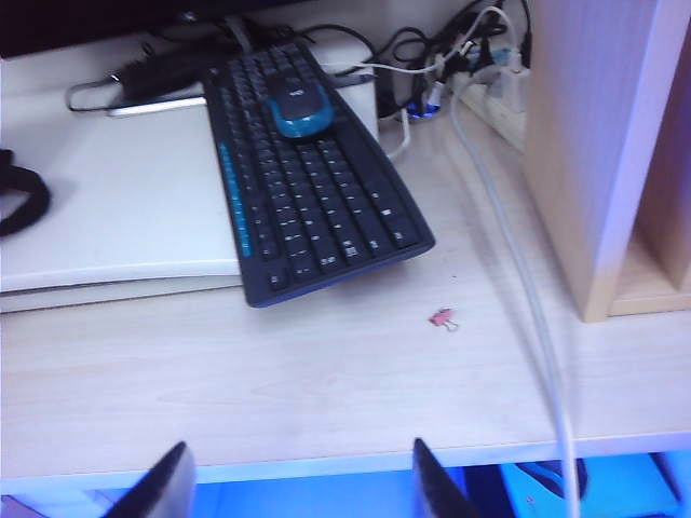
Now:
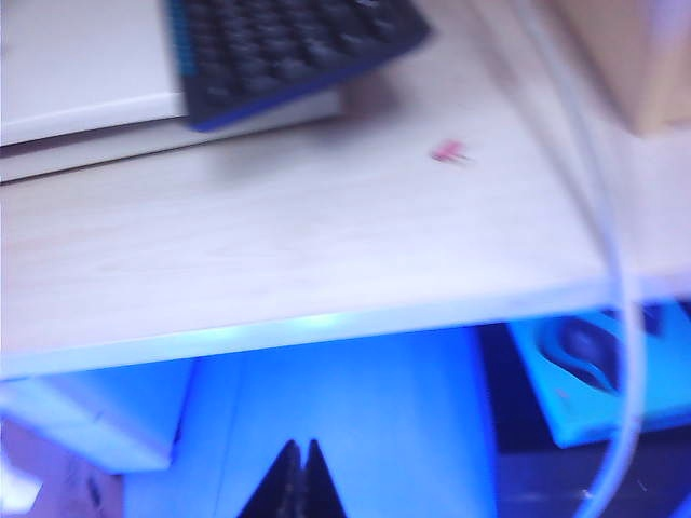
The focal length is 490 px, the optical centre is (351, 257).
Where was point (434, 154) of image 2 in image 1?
[430, 319]
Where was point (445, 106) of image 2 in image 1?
[439, 273]
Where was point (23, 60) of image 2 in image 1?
[93, 201]
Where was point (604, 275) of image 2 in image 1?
[552, 438]
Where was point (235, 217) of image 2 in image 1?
[272, 359]
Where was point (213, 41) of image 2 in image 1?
[266, 226]
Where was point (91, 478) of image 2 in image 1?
out of view
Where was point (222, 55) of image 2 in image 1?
[274, 241]
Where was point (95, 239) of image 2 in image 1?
[155, 368]
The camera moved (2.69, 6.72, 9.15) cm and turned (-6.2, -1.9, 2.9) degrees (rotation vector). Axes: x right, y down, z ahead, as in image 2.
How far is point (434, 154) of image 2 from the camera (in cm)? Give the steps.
In image 1: (430, 319)
Lens distortion: small
Corrected for the turn = (430, 319) rotated by (6.2, 1.9, -2.9) degrees = (448, 261)
Shift in y = 261 - 154 = 107 px
Pixels from centre = 261 - 257 = 4 px
Depth = (focal length × move down - pixels from centre × move ahead) / shift = (490 × 6.72 - 4 × 9.15) / 107 = (3292.8 - 36.6) / 107 = 3256.2 / 107 = 30.4 cm
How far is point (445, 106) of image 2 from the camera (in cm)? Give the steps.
In image 1: (439, 273)
Lens distortion: small
Corrected for the turn = (439, 273) rotated by (6.2, 1.9, -2.9) degrees = (456, 215)
Shift in y = 215 - 106 = 109 px
Pixels from centre = 215 - 257 = -42 px
Depth = (focal length × move down - pixels from centre × move ahead) / shift = (490 × 6.72 - (-42) × 9.15) / 109 = (3292.8 - (-384.3)) / 109 = 3677.1 / 109 = 33.7 cm
